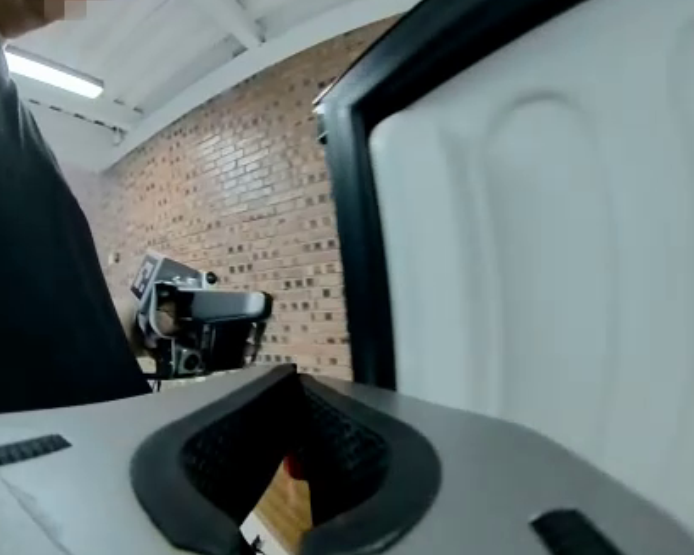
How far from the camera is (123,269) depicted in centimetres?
185.9

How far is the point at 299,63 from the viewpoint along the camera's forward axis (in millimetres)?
1264

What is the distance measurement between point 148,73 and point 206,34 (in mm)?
679

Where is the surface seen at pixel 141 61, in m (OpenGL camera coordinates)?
(-1.586, 1.714, -1.183)

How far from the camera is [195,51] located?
131.9 centimetres

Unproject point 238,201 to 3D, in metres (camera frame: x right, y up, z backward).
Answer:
(-0.677, 0.477, -1.458)

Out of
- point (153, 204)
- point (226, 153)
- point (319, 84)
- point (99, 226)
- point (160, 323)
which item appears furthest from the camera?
point (99, 226)

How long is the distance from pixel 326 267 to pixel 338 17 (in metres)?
1.608

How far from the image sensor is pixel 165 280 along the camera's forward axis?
0.772 ft

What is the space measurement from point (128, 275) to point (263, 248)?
62.05 inches

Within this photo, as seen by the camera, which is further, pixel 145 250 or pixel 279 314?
pixel 145 250

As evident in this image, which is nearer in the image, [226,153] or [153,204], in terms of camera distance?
[226,153]

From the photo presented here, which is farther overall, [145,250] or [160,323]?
[145,250]

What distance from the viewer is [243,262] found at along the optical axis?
148.7cm

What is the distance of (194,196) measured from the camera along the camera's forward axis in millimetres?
1553

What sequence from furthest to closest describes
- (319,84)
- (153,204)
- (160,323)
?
(153,204), (319,84), (160,323)

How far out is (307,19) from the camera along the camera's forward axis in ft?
4.076

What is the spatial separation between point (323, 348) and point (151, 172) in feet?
6.600

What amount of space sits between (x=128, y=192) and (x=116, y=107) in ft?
3.009

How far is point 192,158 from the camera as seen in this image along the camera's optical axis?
1532 millimetres

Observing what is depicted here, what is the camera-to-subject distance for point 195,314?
227 millimetres

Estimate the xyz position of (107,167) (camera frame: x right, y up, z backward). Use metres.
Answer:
(-2.604, 1.163, -1.882)

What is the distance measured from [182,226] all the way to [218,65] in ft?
4.474
